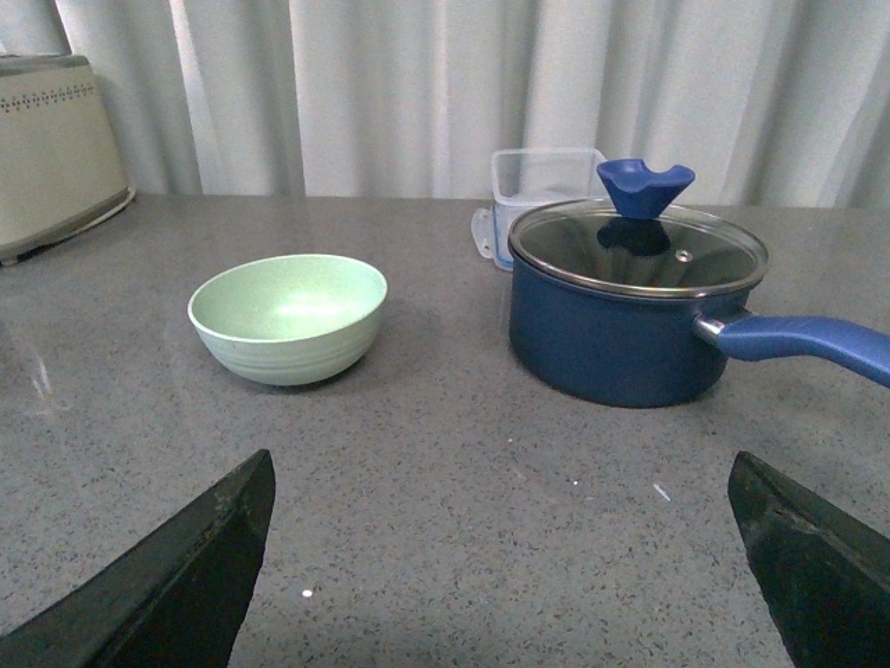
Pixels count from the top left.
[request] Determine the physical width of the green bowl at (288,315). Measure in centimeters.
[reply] 12 centimeters
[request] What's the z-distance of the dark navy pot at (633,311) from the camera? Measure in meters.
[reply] 0.32 meters
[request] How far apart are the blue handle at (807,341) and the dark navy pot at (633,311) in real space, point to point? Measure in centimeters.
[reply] 9 centimeters
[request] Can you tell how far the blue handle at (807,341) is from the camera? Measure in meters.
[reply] 0.27 meters
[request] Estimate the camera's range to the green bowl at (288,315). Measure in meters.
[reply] 0.44 meters
